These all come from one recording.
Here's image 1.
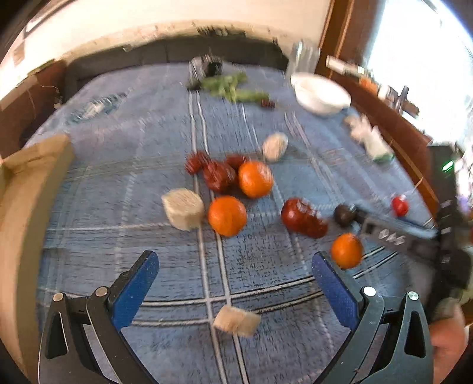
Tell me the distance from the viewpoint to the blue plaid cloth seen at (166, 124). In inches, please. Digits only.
8.8
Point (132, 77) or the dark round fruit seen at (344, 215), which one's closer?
dark round fruit seen at (344, 215)
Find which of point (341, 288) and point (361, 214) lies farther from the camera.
point (361, 214)
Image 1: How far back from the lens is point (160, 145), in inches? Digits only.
8.3
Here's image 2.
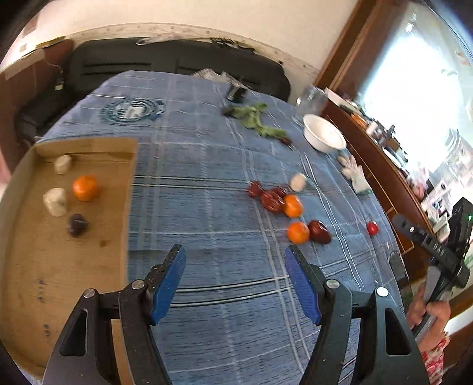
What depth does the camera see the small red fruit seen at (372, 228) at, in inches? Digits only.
12.7
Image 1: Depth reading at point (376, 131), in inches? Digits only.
12.7
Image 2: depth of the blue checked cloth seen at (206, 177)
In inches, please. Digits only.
10.8
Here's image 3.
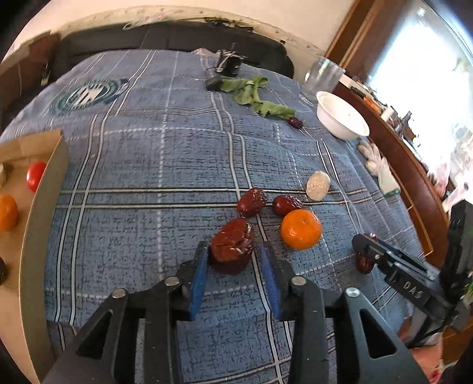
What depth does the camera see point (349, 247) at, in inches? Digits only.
7.1
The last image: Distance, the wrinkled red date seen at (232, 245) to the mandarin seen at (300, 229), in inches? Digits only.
2.4
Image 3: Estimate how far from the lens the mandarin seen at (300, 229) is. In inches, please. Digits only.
5.5
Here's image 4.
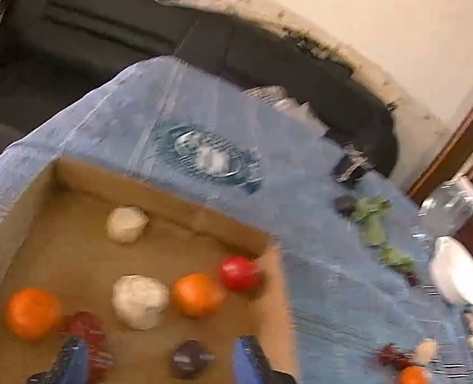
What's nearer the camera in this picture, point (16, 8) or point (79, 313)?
point (79, 313)
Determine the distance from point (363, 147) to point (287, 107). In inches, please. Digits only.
22.0
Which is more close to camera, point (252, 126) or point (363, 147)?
point (252, 126)
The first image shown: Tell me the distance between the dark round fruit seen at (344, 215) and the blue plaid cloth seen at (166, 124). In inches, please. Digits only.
9.9
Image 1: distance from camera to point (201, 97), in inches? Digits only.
12.3
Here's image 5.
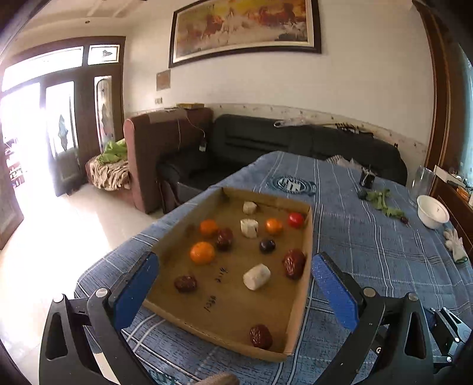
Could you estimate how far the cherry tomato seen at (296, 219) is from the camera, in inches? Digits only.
13.4
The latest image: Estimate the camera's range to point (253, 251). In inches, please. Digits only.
11.2
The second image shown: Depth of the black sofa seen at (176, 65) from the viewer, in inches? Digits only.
38.2
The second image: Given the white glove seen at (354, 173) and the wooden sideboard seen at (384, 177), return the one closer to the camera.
white glove
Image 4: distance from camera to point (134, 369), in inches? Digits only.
7.2
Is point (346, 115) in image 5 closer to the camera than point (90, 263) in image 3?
No
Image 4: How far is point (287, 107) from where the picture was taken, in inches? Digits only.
42.0
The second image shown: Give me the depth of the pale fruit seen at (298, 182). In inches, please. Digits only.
12.5
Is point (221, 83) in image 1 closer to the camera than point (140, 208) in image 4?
No
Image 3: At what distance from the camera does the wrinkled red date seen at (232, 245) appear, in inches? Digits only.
4.4
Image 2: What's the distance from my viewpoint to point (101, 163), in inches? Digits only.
8.4
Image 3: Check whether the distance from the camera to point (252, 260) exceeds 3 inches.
Yes
